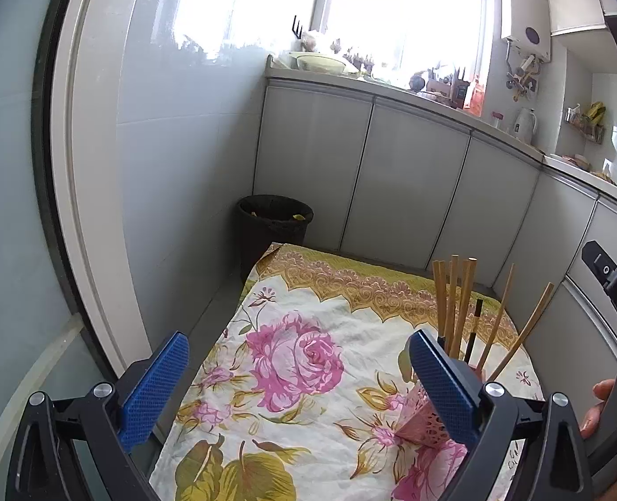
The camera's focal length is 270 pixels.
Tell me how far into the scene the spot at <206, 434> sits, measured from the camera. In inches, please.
approx. 9.4 in
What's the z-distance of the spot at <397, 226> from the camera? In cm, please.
approx. 107.2 cm
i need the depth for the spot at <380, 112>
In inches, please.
approx. 34.5 in
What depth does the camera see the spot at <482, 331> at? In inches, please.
approx. 18.9 in
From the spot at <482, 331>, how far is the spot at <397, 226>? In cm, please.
approx. 65.1 cm
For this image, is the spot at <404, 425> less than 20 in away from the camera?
yes
